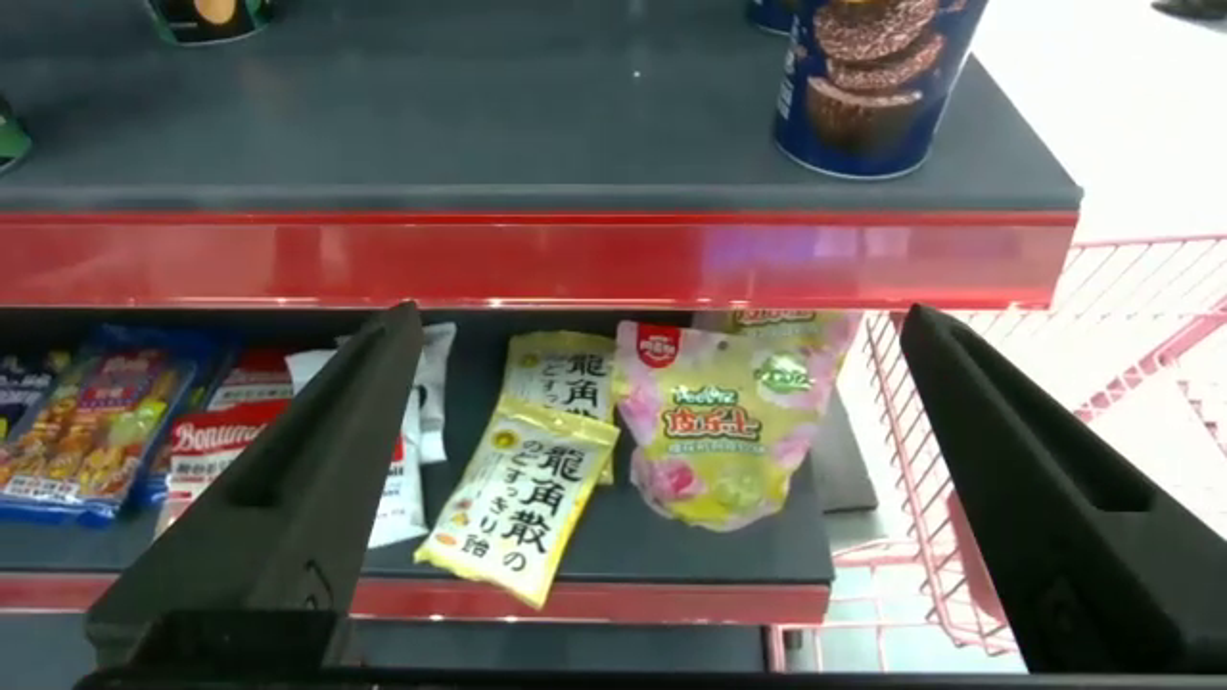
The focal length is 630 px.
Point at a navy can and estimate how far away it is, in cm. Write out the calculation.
Pixel: (873, 79)
Opposite edges: (787, 63), (949, 96)
Size in the image = √((949 - 787)² + (96 - 63)²) = 165 px
Real size ≈ 5.9 cm
Distance from the camera = focal length × real size / size in the image = 630 × 5.9 / 165 = 22.5 cm
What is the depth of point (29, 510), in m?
0.610
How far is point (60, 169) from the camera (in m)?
0.265
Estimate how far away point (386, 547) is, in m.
0.592
